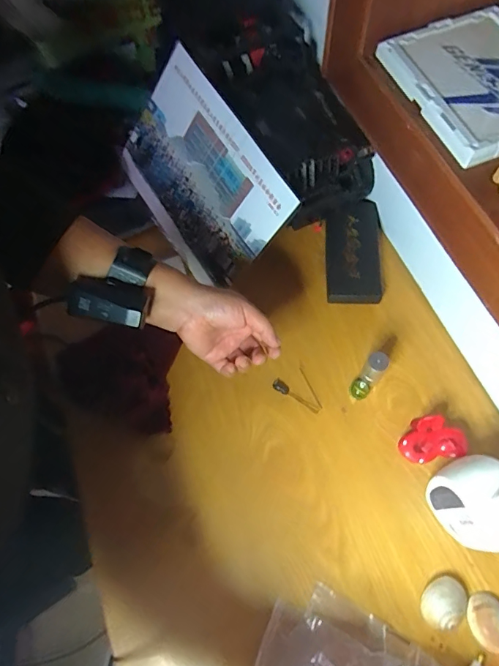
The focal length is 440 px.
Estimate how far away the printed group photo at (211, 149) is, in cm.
61.6
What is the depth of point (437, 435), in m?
0.504
